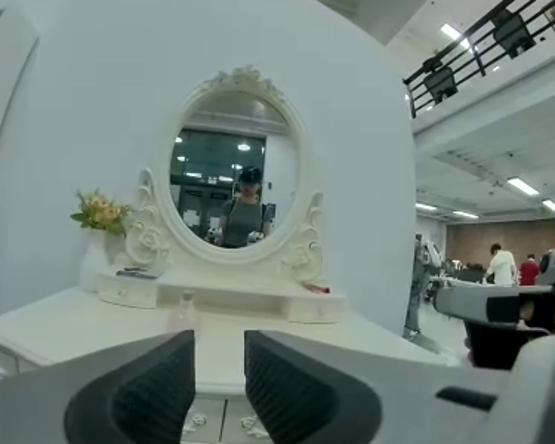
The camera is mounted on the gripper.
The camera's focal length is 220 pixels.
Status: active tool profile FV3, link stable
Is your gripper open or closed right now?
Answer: My gripper is open, with a gap between its two dark fingertips.
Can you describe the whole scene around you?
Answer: I'm facing a white dressing table with an ornate oval mirror, a vase of flowers on the left and a small bottle on the tabletop. The mirror shows a person wearing something dark on their head, and a curved pale wall stands behind the table. To the right is a large open indoor space with people, ceiling lights and an upper level with a railing.
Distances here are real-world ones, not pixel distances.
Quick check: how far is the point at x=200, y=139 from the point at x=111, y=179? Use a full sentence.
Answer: The segment joining the point at x=200, y=139 and the point at x=111, y=179 has a length of 33.7 centimetres.
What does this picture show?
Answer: It shows a white vanity table with a decorative oval mirror, seen from behind a gripper in a large indoor space.
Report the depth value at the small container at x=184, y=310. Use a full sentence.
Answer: Measured from the camera, the small container at x=184, y=310 is 39.7 centimetres away.
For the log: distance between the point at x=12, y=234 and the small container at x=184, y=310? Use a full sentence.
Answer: Between the point at x=12, y=234 and the small container at x=184, y=310, the distance is 80.2 centimetres.
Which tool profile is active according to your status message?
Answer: Profile FV3.
